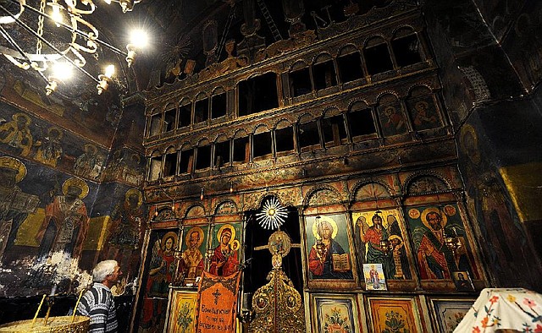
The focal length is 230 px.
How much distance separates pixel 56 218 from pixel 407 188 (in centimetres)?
1031

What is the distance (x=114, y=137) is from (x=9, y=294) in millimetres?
5757

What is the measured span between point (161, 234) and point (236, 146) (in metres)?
4.31

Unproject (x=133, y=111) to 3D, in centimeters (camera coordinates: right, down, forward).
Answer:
(-610, -246, 1008)

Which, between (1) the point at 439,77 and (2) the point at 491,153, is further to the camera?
(1) the point at 439,77

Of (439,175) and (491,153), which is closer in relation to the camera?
(491,153)

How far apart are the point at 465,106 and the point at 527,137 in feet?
4.24

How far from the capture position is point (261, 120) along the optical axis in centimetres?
788

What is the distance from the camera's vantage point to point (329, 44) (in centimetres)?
772

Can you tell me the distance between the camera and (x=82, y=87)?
28.5 feet

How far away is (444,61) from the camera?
18.2 ft

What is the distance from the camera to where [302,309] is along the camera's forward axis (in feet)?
18.5

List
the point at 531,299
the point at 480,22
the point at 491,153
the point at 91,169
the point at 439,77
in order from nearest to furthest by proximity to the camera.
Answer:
the point at 531,299
the point at 491,153
the point at 480,22
the point at 439,77
the point at 91,169

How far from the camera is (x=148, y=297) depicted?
7578mm

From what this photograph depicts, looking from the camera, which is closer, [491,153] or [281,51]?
[491,153]

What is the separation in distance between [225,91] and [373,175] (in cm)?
634

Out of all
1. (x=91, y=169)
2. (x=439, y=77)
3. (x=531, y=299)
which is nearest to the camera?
(x=531, y=299)

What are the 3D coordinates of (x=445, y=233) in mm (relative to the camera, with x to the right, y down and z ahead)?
(3833, 1483, 5004)

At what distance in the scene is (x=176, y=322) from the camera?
6652mm

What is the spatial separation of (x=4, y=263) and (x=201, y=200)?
5.17m

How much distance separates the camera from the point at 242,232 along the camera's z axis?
6867 mm

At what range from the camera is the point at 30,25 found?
299 inches

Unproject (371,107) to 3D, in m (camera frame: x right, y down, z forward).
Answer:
(2.89, -1.70, 6.55)
